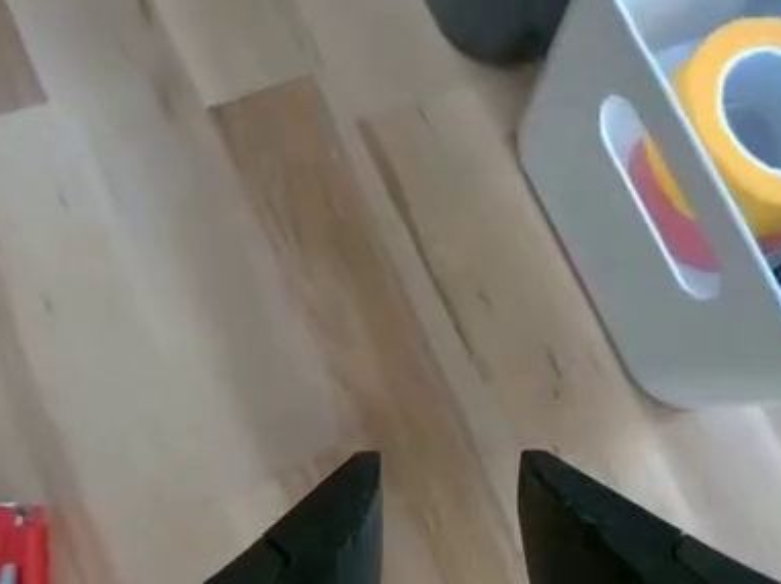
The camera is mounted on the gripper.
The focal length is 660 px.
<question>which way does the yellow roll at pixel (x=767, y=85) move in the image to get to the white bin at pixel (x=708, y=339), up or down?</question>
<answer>Down.</answer>
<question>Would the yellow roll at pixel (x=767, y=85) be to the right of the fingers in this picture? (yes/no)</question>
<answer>Yes.</answer>
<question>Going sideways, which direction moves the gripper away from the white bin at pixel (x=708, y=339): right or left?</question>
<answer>Left.</answer>
